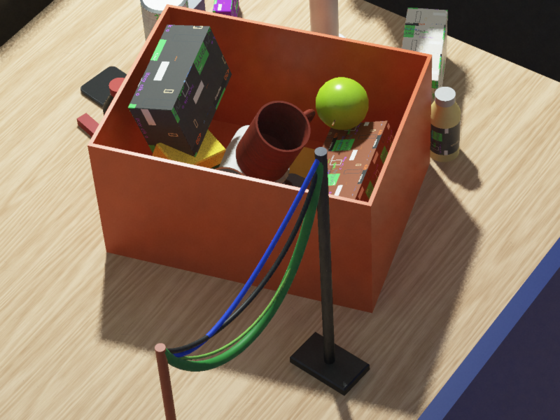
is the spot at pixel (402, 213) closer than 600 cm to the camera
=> yes
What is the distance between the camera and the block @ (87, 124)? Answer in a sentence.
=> Relative to the camera, the block @ (87, 124) sits at a depth of 277 cm.
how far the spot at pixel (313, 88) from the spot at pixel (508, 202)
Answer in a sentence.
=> Taking depth into account, the spot at pixel (313, 88) and the spot at pixel (508, 202) are 33 cm apart.
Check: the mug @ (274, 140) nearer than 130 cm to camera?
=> no
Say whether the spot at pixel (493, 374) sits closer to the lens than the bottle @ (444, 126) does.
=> yes
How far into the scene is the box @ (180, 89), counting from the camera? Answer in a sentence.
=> The picture puts the box @ (180, 89) at a depth of 246 cm.
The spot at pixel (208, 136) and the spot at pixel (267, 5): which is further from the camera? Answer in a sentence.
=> Of the spot at pixel (208, 136) and the spot at pixel (267, 5), the camera is farther from the spot at pixel (267, 5).
